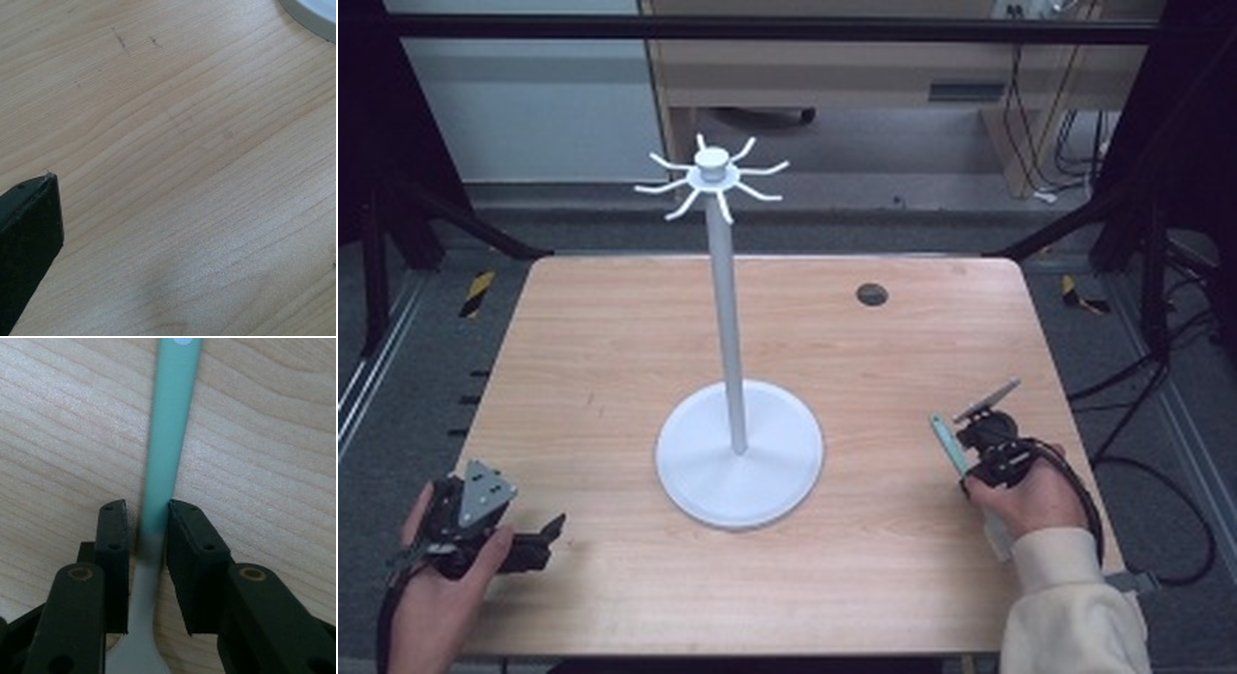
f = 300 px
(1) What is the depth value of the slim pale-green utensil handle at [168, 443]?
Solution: 10.6 cm.
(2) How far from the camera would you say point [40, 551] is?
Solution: 10.5 cm.
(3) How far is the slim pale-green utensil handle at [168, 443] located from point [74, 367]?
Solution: 4.2 cm.
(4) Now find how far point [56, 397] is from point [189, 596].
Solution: 7.9 cm.
